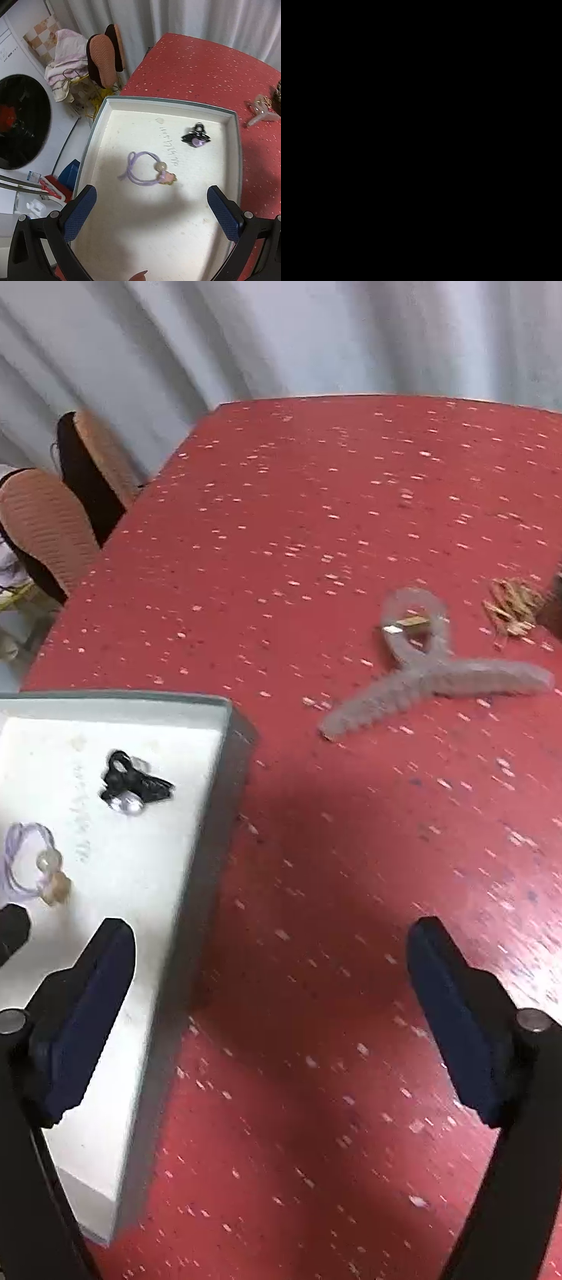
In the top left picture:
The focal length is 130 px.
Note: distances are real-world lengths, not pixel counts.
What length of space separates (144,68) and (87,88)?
2.401ft

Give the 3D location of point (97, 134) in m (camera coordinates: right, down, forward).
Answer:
(-0.067, -0.009, 0.199)

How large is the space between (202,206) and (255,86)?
0.312 metres

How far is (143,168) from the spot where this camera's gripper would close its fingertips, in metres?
0.055

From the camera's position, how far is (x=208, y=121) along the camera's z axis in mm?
196

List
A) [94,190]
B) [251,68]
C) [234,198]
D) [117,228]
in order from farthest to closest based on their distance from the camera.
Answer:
[251,68] → [117,228] → [234,198] → [94,190]

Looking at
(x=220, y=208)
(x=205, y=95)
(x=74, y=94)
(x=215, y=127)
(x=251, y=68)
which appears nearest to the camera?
(x=220, y=208)

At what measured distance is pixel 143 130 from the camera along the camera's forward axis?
0.207 metres

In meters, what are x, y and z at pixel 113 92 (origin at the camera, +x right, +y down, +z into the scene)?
(-0.196, -0.340, 0.906)

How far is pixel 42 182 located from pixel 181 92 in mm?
772

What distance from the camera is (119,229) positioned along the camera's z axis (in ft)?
0.505

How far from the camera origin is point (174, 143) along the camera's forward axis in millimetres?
189

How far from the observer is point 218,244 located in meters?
0.116

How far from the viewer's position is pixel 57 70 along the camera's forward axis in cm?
40.4

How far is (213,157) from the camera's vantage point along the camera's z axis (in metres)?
0.172

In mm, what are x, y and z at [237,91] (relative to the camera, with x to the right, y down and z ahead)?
(204, -110, 218)

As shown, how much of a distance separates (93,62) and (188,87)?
34.9cm

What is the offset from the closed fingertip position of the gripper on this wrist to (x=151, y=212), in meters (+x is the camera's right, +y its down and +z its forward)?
(0.003, 0.052, 0.029)

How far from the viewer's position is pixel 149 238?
0.143m

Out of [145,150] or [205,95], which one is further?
[205,95]

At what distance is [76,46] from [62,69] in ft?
0.370

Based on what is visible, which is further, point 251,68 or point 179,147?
point 251,68

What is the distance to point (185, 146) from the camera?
18.5 centimetres

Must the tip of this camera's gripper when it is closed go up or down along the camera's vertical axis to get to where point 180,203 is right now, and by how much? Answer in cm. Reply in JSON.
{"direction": "down", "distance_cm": 4.1}

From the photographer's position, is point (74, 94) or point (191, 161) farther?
point (74, 94)

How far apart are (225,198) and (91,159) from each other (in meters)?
0.176

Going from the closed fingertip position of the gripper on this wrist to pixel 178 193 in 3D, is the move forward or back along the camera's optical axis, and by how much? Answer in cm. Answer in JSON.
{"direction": "forward", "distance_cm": 3.3}
